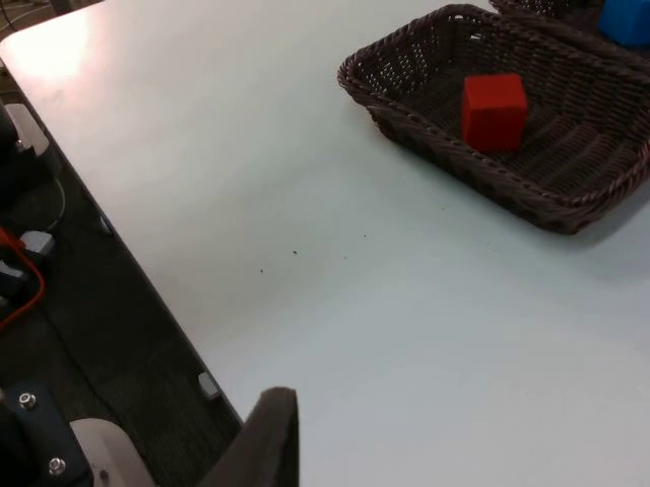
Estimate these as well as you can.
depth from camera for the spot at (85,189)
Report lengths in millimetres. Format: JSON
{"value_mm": 615}

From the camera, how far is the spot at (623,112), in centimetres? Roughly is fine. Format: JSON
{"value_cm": 57}

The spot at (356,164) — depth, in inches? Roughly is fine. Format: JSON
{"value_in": 24}

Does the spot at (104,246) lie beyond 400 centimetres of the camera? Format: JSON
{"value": false}

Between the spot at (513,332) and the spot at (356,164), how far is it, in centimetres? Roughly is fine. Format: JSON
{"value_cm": 23}

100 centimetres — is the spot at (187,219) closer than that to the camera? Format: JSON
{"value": true}

